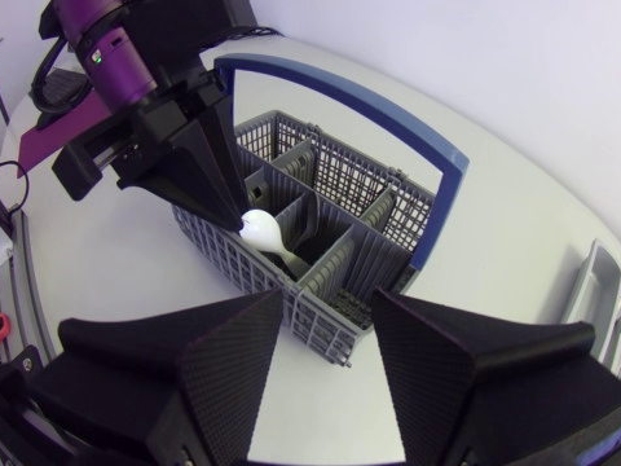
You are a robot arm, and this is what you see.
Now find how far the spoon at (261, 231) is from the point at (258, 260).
~2.1 centimetres
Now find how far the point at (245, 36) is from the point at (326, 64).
~37.7 centimetres
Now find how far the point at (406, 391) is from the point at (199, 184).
~14.6 centimetres
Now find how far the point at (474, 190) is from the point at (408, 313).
~43.7 centimetres
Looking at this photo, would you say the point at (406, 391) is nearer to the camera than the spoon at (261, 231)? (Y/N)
Y
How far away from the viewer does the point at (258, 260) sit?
~20.4 centimetres
